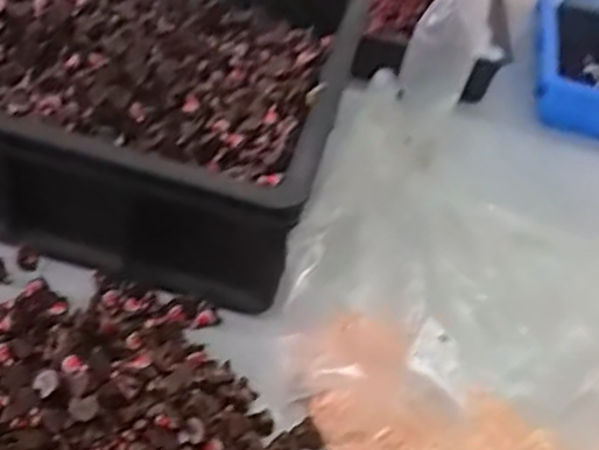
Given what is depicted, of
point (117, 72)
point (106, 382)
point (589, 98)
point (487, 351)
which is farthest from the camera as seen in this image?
point (589, 98)

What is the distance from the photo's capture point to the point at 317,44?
833 mm

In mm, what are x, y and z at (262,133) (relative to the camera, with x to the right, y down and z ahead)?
(-34, -81, 701)

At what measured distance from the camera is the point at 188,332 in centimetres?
59.9

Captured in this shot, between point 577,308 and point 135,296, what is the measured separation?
0.375 meters

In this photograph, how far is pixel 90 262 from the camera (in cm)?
63.0

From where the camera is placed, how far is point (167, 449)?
493mm

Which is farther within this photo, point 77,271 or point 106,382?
point 77,271

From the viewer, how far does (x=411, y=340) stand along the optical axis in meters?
0.544

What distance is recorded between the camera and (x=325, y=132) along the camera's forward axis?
0.641 meters

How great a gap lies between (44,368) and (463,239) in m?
0.384

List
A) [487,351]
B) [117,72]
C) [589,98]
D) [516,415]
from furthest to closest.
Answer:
[589,98], [117,72], [487,351], [516,415]

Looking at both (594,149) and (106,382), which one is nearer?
(106,382)

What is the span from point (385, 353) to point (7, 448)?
261 mm

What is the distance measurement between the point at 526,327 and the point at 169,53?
15.90 inches

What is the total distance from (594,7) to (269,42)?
1.801 feet

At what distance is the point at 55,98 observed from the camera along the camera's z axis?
0.663 metres

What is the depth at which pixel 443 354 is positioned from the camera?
55.2 cm

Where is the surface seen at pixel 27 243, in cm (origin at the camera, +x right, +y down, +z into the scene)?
(-22.9, 1.5, 62.8)

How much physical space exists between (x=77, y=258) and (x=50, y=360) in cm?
13.1

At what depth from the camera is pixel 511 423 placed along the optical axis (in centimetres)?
56.2

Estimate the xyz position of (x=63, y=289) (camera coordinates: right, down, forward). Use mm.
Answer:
(-191, 52, 606)

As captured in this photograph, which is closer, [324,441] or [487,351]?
[324,441]
